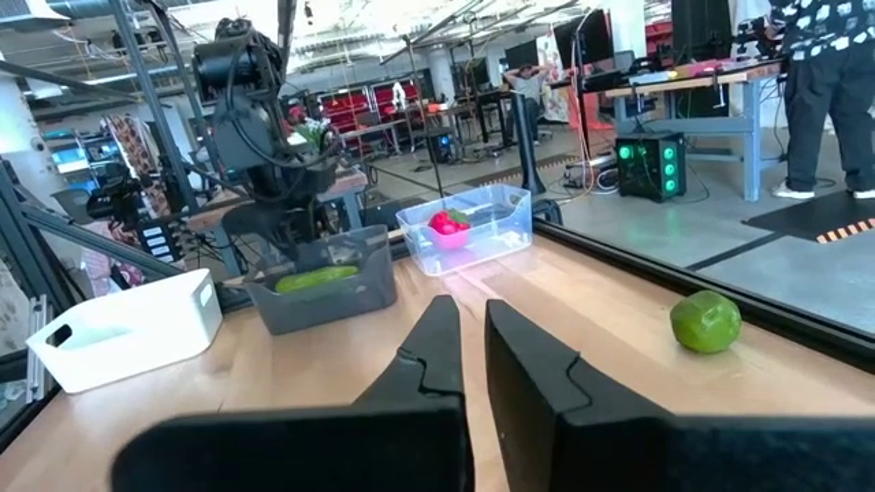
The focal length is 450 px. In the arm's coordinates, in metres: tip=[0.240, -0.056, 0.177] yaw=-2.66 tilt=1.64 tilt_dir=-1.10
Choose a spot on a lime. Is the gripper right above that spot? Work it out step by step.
Lime: pixel (706, 316)
Spot straight below the gripper: below the picture
Gap right in the picture ≈ 0.182 m
Gap up in the picture ≈ 0.232 m
Picture right, in the arm's axes = (cos(yaw), sin(yaw)) = (cos(-2.66), sin(-2.66)) = (-0.886, -0.463)
Picture up, in the arm's axes = (-sin(yaw), cos(yaw)) = (0.463, -0.886)
Move = gap right × picture right + gap up × picture up = 0.182 × (-0.886, -0.463) + 0.232 × (0.463, -0.886) = (-0.054, -0.290) m
Target = tip + move = (0.240, -0.056) + (-0.054, -0.290) = (0.186, -0.346) m
Distance to move = √((-0.054)² + (-0.290)²) = 0.295 m
Lined up (within 0.02 m)? 0.295 ≥ 0.02, so no
